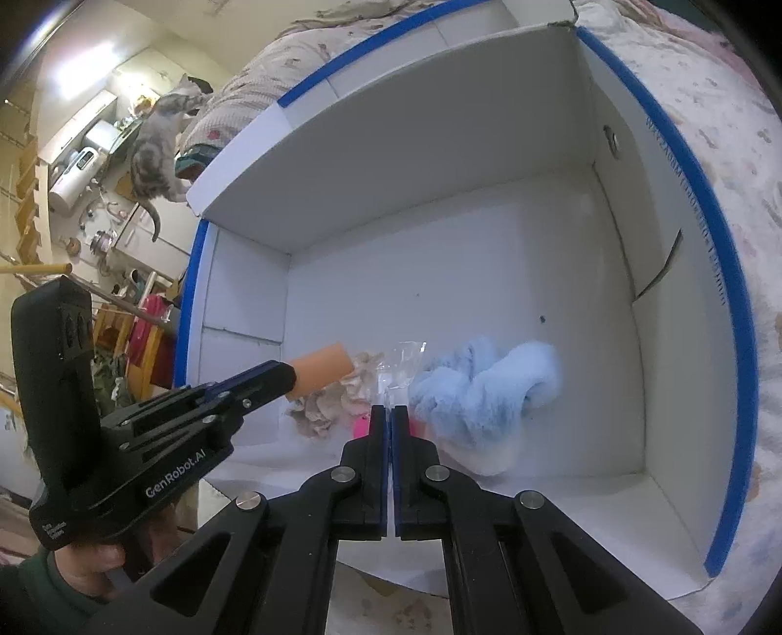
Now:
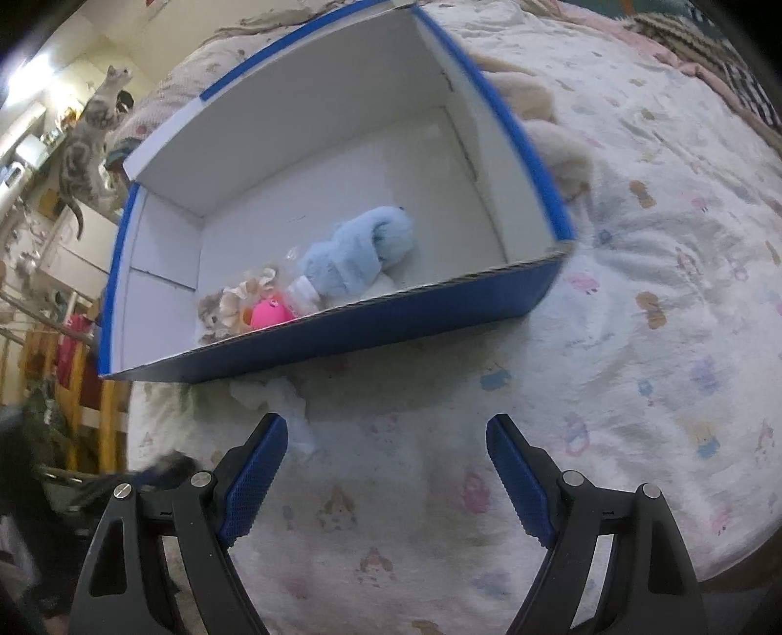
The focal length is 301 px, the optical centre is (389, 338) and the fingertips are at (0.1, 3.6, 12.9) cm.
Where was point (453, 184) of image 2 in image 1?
[607, 298]
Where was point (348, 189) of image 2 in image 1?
[476, 272]
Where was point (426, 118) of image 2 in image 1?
[572, 180]
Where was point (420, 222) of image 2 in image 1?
[567, 357]
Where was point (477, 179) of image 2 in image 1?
[635, 295]
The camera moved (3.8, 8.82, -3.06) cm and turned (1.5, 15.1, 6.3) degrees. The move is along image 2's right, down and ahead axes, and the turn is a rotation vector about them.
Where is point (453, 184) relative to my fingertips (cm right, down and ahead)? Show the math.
In image 1: (607, 298)
Lens distortion: too large to triangulate
Estimated depth: about 21.2 cm
Right of the camera: about 5.1 cm
Down from the camera: about -12.2 cm
From the fingertips = (right, down, depth) - fingertips = (5.1, -12.2, 21.2) - (0.1, 3.6, 12.9) = (5.0, -15.8, 8.3) cm
Is that point where the fingertips would close? no
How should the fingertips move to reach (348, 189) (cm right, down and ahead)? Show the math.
In image 1: (476, 272)
Lens distortion: too large to triangulate
Estimated depth: about 24.5 cm
Right of the camera: about -3.6 cm
Down from the camera: about -13.4 cm
From the fingertips = (right, down, depth) - fingertips = (-3.6, -13.4, 24.5) - (0.1, 3.6, 12.9) = (-3.7, -17.0, 11.6) cm
Is that point where the fingertips would close? no
